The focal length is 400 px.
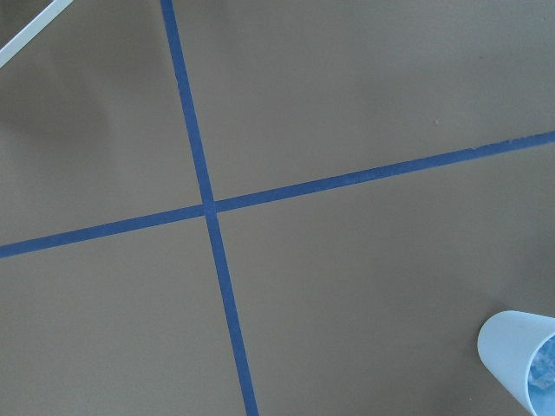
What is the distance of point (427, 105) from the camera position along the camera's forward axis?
1.153 ft

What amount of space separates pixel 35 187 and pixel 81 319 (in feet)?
0.390

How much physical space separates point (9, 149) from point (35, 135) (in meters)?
0.026

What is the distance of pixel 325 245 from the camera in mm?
348

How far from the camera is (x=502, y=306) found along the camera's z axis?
13.87 inches

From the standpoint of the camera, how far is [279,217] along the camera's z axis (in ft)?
1.140

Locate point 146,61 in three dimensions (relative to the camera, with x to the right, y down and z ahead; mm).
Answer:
(-113, -128, 345)

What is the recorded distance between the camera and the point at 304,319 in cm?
34.8

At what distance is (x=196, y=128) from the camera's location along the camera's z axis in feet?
1.135

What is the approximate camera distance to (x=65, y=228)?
34.3 centimetres

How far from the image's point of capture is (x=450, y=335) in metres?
0.351

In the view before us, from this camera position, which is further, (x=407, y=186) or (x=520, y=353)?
(x=407, y=186)

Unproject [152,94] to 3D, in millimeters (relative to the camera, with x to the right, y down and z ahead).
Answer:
(-108, -99, 345)

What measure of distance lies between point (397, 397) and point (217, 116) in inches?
11.37

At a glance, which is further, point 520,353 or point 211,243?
point 211,243

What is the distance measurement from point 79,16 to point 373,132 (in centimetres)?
27.1

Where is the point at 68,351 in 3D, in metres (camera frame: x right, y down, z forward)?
(-0.178, 0.120, 0.342)

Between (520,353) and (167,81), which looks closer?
(520,353)

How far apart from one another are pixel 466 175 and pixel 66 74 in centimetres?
35.5

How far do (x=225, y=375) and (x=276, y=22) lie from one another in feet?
1.007

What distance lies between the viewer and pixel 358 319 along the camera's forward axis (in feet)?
1.145
